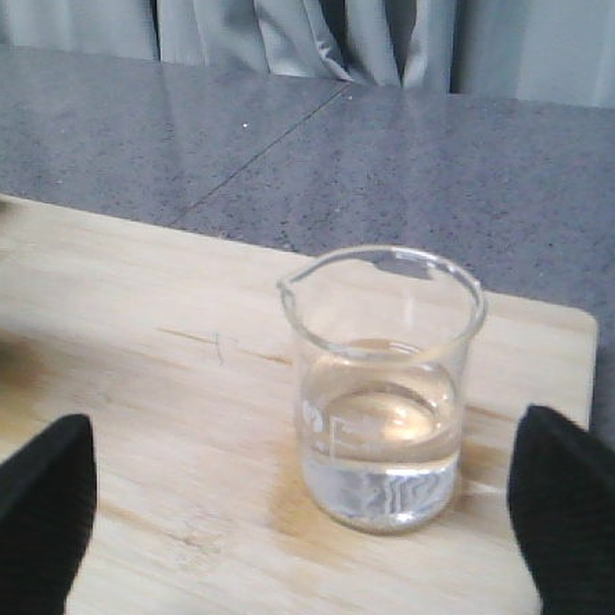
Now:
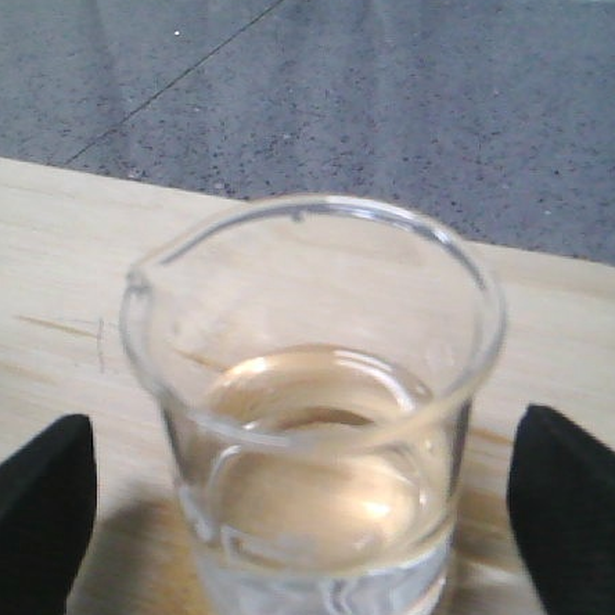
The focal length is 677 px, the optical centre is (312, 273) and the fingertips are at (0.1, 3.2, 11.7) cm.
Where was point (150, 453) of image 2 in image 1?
[260, 413]
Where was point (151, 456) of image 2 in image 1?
[262, 415]
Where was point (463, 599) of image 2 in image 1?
[465, 500]
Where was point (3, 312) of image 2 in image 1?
[148, 325]
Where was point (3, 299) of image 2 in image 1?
[146, 317]
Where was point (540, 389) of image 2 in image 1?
[523, 386]
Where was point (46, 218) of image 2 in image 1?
[168, 264]
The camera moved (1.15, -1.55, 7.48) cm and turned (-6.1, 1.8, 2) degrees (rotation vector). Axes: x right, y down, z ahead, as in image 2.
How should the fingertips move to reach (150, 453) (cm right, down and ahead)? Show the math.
In image 1: (260, 413)
Lens distortion: small
Corrected for the turn = (260, 413) rotated by (6.1, -1.8, -2) degrees = (243, 342)
Shift in y = 342 - 453 = -111 px
Pixels from centre = 342 - 273 = 69 px
Depth = (focal length * move down - pixels from centre * move ahead) / shift = (677 * (-1.55) - 69 * 7.48) / (-111) = (-1049.35 - 516.12) / (-111) = -1565.47 / (-111) = 14.1 cm
Right of the camera = (x - centre x) * depth / focal length = (150 - 312) * 14.1 / 677 = -3.4 cm
Down from the camera = (y - centre y) * depth / focal length = (453 - 273) * 14.1 / 677 = 3.7 cm
From the fingertips = (right, down, depth) - fingertips = (-3.4, 3.7, 14.1) - (0.1, 3.2, 11.7) = (-3.5, 0.5, 2.4) cm
Between the fingers? no
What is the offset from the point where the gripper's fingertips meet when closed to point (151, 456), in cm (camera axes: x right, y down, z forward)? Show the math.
In image 1: (262, 415)
Lens distortion: small
Corrected for the turn = (262, 415) rotated by (6.1, -1.8, -2) degrees = (245, 343)
Shift in y = 343 - 456 = -113 px
Pixels from centre = 343 - 273 = 70 px
Depth = (focal length * move down - pixels from centre * move ahead) / shift = (677 * (-1.55) - 70 * 7.48) / (-113) = (-1049.35 - 523.6) / (-113) = -1572.95 / (-113) = 13.9 cm
Right of the camera = (x - centre x) * depth / focal length = (151 - 312) * 13.9 / 677 = -3.3 cm
Down from the camera = (y - centre y) * depth / focal length = (456 - 273) * 13.9 / 677 = 3.8 cm
From the fingertips = (right, down, depth) - fingertips = (-3.3, 3.8, 13.9) - (0.1, 3.2, 11.7) = (-3.4, 0.6, 2.2) cm
Between the fingers? no
